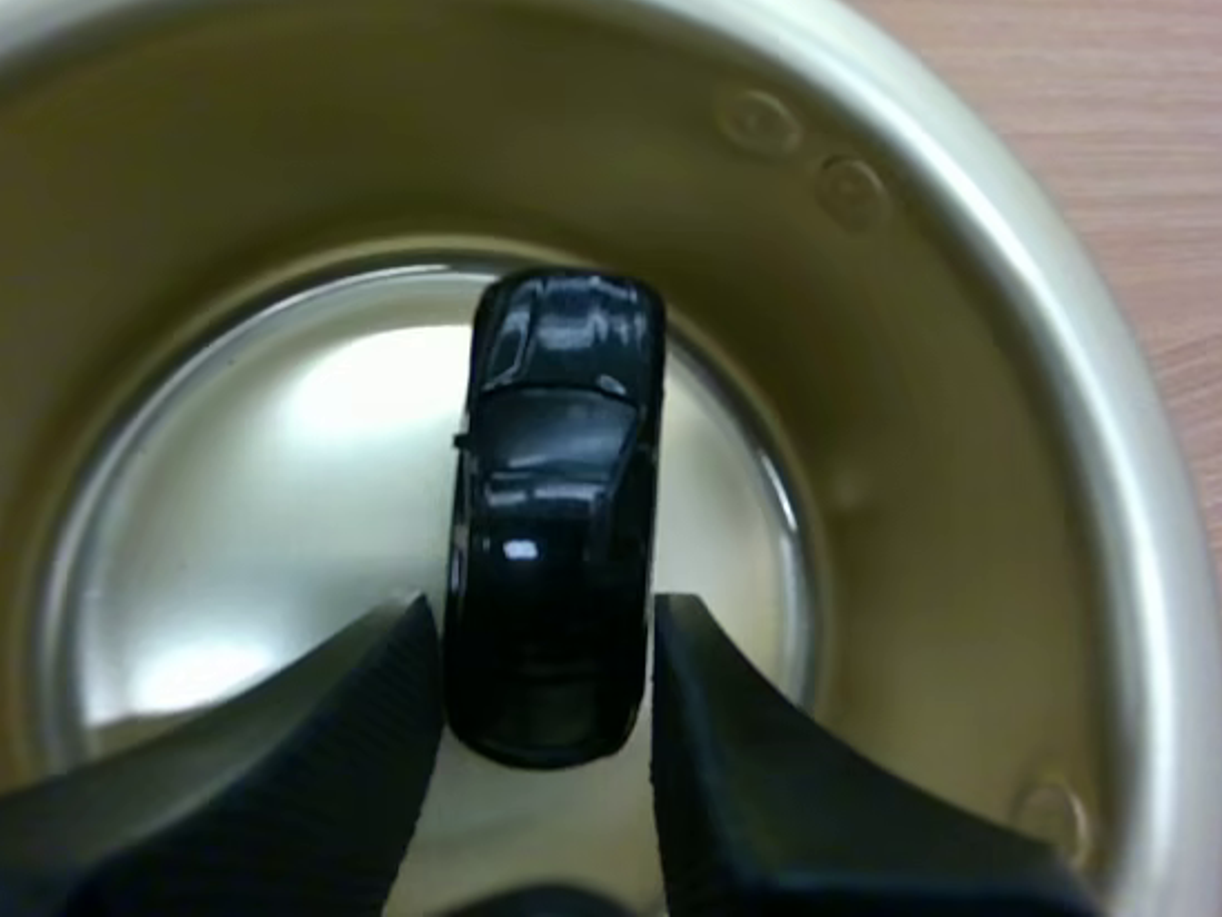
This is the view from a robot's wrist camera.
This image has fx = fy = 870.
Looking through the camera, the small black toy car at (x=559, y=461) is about 0.106 m away.
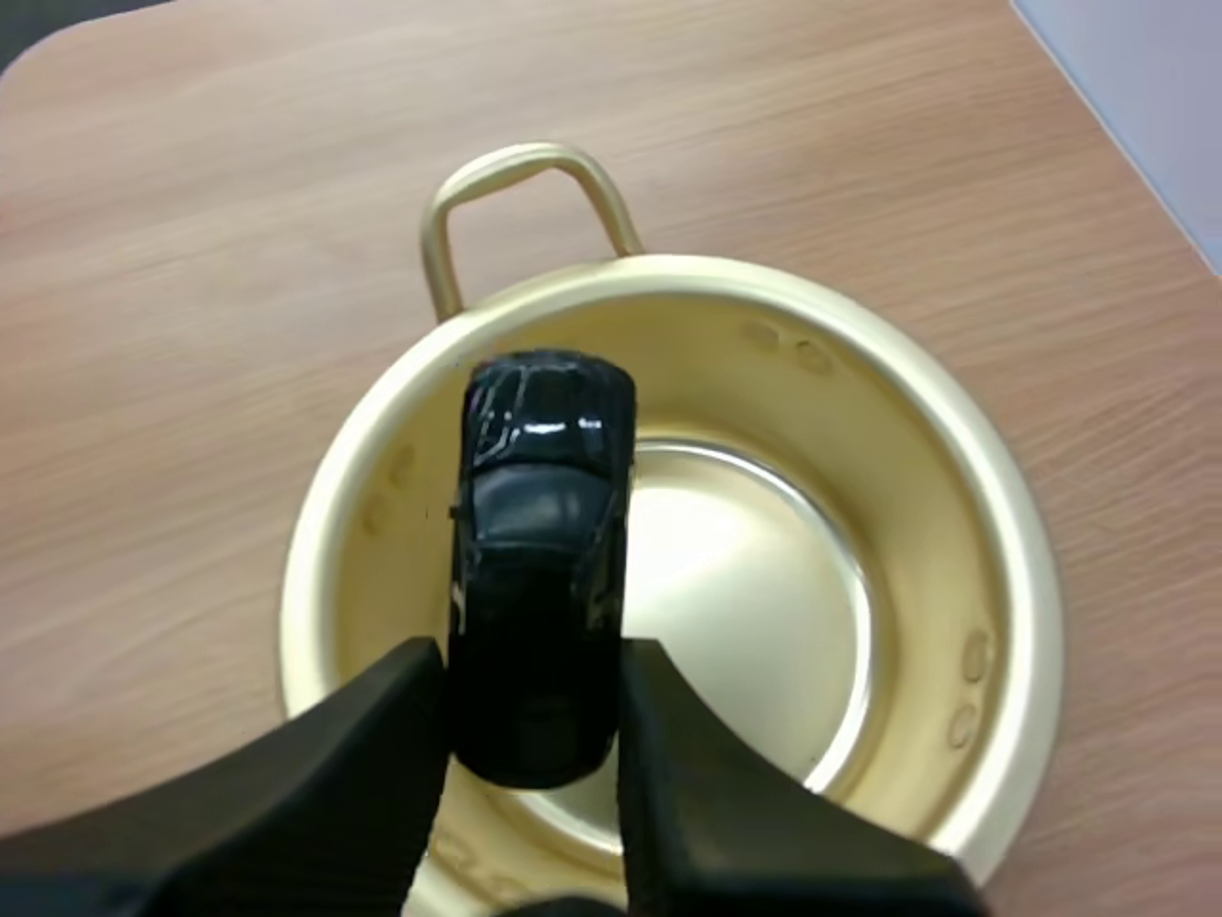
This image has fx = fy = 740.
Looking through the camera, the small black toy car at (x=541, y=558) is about 0.105 m away.
